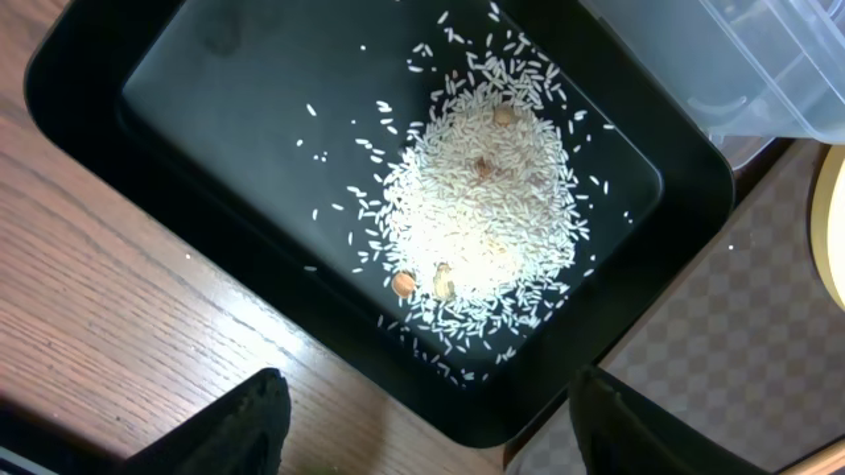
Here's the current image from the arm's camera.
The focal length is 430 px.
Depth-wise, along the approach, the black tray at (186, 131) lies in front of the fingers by 0.146 metres.
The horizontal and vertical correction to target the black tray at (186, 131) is 0.120 metres left and 0.026 metres up.
